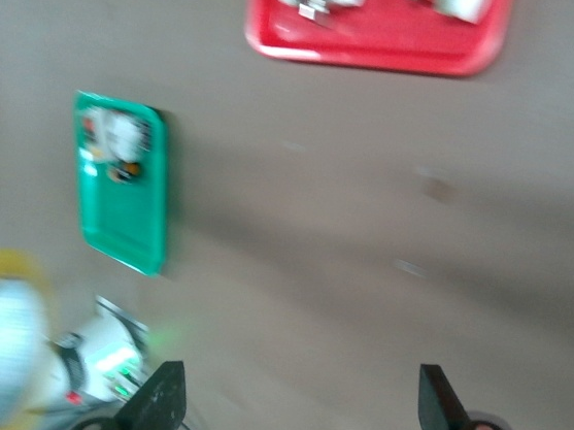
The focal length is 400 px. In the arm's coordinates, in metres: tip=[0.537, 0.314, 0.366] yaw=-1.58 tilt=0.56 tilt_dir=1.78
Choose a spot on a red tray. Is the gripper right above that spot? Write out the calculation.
Red tray: pixel (397, 34)
Where the gripper would land: (484, 215)
Offset right in the picture ≈ -0.115 m
Offset up in the picture ≈ 0.213 m
Picture right, in the arm's axes = (cos(yaw), sin(yaw)) = (cos(-1.58), sin(-1.58)) = (-0.009, -1.000)
Picture up, in the arm's axes = (-sin(yaw), cos(yaw)) = (1.000, -0.009)
Move = offset right × picture right + offset up × picture up = -0.115 × (-0.009, -1.000) + 0.213 × (1.000, -0.009) = (0.214, 0.113) m
New position = tip + move = (0.537, 0.314) + (0.214, 0.113) = (0.751, 0.427) m
Length of the move = √(0.214² + 0.113²) = 0.242 m
Lined up (within 0.02 m)? 0.242 ≥ 0.02, so no
